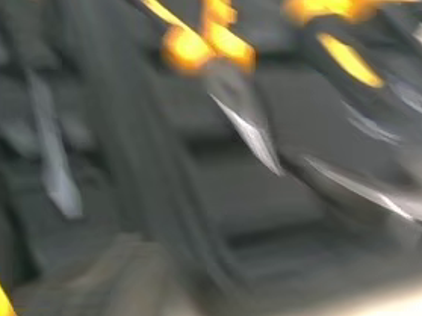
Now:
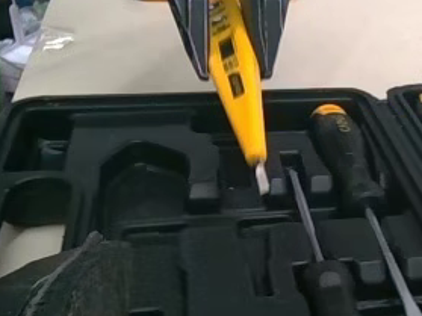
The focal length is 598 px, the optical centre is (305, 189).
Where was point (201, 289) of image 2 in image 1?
out of view
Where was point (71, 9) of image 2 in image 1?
out of view
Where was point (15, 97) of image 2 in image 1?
out of view
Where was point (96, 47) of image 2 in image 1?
out of view
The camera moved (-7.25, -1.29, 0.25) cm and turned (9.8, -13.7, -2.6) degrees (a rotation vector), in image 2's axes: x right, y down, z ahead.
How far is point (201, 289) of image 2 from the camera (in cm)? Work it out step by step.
Same point in image 1: out of view, so can't triangulate
Estimated depth ≈ 21.1 cm
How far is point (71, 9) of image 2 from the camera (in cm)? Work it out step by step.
Same point in image 1: out of view, so can't triangulate
Estimated depth ≈ 48.3 cm
